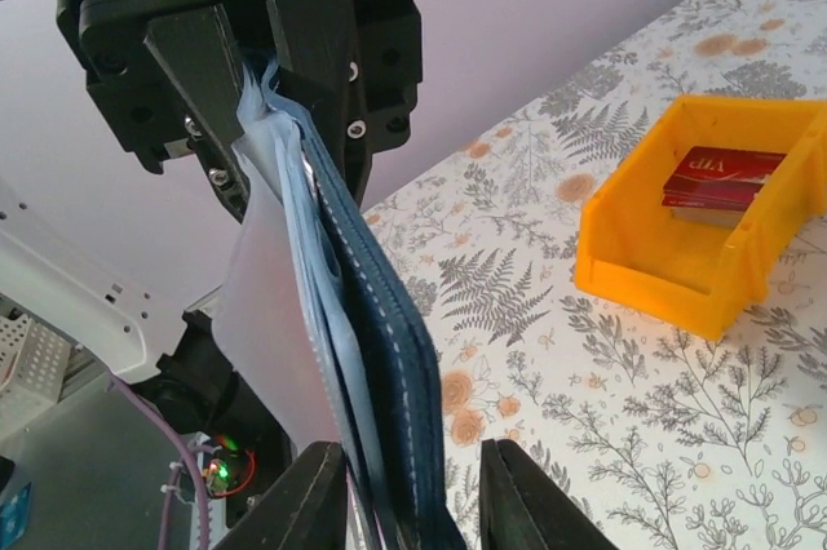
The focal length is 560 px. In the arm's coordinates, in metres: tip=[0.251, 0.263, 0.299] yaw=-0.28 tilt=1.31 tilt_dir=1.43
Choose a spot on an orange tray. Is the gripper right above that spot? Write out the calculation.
Orange tray: pixel (671, 254)
Where the gripper would land: (420, 469)
Offset right in the image ≈ 0.084 m
Offset up in the image ≈ 0.304 m
Image right, in the arm's axes = (cos(yaw), sin(yaw)) = (cos(-0.28), sin(-0.28)) = (0.961, -0.276)
Image up, in the arm's axes = (-sin(yaw), cos(yaw)) = (0.276, 0.961)
Move = offset right × image right + offset up × image up = 0.084 × (0.961, -0.276) + 0.304 × (0.276, 0.961) = (0.165, 0.269) m
Goal = tip + move = (0.251, 0.263) + (0.165, 0.269) = (0.416, 0.532) m
Distance to move = √(0.165² + 0.269²) = 0.316 m
Lined up (within 0.02 m)? 0.316 ≥ 0.02, so no
